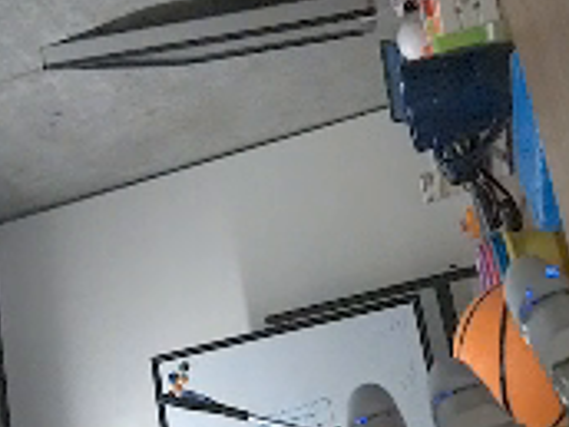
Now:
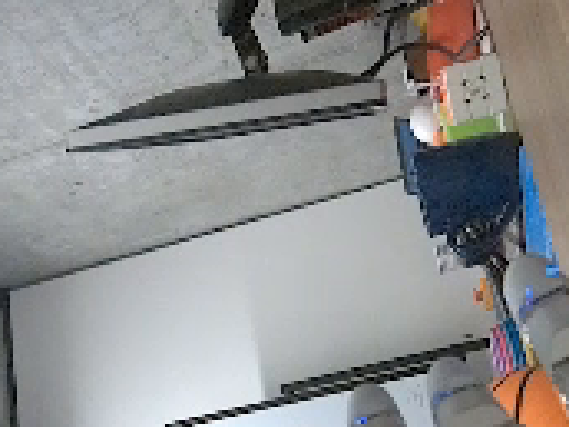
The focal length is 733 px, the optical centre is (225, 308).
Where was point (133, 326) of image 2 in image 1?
[118, 260]
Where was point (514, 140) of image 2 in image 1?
[505, 49]
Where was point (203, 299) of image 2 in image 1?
[187, 232]
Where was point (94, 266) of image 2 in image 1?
[77, 200]
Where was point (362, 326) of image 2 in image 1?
[348, 255]
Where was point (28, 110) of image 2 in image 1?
[3, 35]
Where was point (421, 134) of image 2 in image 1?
[408, 52]
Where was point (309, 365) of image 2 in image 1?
[295, 296]
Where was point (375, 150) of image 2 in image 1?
[362, 77]
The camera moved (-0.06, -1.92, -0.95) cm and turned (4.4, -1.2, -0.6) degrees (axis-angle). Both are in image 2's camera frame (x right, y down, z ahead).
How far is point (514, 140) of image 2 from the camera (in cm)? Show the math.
Match in image 1: (505, 49)
Lens distortion: small, but non-square pixels can throw off triangulation
Depth by eye ≈ 71.6 cm
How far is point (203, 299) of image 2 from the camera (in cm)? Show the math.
Match in image 1: (187, 232)
Lens distortion: small, but non-square pixels can throw off triangulation
Depth by eye ≈ 254.5 cm
